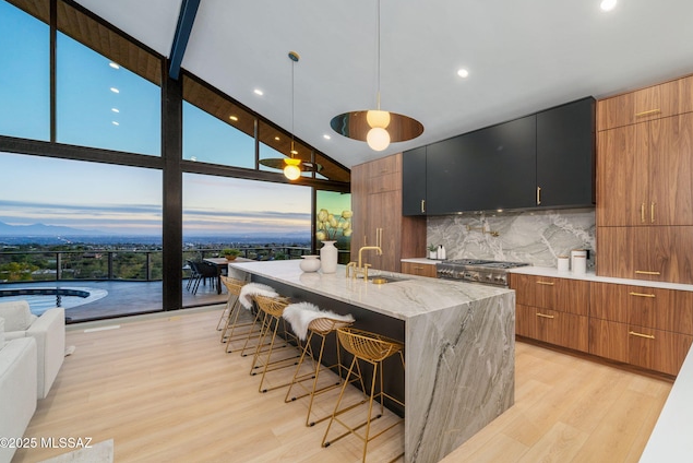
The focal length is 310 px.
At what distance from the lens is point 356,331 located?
218cm

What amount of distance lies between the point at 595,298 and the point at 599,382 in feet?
2.33

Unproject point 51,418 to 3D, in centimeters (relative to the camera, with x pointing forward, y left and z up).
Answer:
(203, 196, -124)

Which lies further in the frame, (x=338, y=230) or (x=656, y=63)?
(x=338, y=230)

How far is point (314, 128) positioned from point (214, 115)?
161cm

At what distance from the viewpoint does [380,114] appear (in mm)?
1891

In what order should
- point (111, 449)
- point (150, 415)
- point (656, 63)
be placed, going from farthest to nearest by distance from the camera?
point (656, 63) → point (150, 415) → point (111, 449)

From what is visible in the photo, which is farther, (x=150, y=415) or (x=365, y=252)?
(x=365, y=252)

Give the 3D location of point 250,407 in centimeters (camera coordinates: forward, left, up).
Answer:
(217, 68, -125)

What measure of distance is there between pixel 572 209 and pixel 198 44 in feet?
16.7

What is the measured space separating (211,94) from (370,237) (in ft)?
11.4

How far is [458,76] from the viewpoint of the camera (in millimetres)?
3321

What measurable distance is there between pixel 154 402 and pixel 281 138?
437 centimetres

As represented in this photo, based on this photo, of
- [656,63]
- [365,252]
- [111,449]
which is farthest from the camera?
[365,252]

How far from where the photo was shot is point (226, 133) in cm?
497

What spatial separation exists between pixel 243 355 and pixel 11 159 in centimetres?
357

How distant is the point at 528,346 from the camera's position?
327cm

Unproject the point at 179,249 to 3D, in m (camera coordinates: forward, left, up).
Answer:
(4.45, 2.43, -0.26)

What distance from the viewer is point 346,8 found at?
2.94 metres

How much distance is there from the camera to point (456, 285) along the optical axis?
231 cm

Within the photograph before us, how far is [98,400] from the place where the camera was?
7.41 ft

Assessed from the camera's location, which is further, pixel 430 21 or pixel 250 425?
pixel 430 21

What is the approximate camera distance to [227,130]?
16.3ft
